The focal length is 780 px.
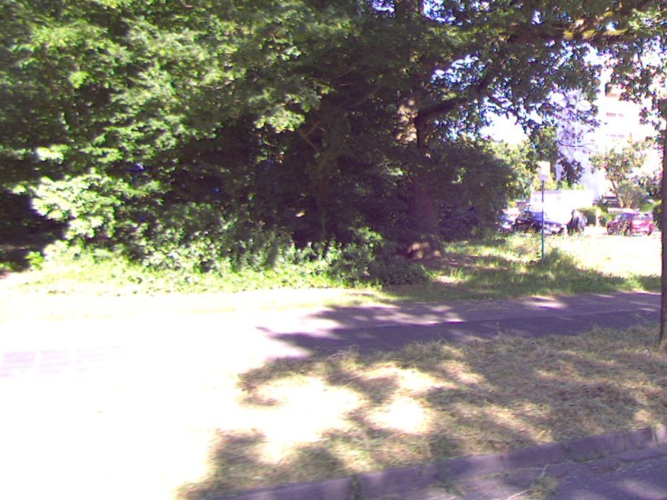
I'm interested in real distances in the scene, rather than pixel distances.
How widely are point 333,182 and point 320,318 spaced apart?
578 centimetres

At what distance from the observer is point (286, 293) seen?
1159cm

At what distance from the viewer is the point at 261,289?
1215 centimetres

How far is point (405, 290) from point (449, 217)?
1886 cm

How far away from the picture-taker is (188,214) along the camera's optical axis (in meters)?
14.8

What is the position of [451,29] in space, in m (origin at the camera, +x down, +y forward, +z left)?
(-2.87, 10.34, -1.58)

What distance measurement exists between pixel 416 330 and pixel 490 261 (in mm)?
9303

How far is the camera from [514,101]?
630 inches

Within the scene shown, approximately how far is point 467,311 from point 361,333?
2.00 metres

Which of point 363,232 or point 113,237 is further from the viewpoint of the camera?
point 113,237

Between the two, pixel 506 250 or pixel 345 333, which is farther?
pixel 506 250

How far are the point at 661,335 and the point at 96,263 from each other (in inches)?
395

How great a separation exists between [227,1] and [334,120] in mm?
4630

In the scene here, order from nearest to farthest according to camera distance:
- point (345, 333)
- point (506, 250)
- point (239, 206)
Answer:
point (345, 333), point (239, 206), point (506, 250)

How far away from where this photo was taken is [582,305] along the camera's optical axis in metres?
10.6

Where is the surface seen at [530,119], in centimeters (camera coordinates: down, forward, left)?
(-268, 1610, -416)

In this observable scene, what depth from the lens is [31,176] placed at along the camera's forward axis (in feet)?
56.7

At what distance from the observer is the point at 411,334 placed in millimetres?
8560

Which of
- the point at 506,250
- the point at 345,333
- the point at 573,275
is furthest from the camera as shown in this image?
the point at 506,250

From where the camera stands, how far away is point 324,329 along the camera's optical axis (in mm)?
8969

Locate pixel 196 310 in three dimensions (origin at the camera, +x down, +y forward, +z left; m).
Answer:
(0.72, 10.50, 1.65)

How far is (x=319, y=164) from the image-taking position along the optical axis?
14.9 meters
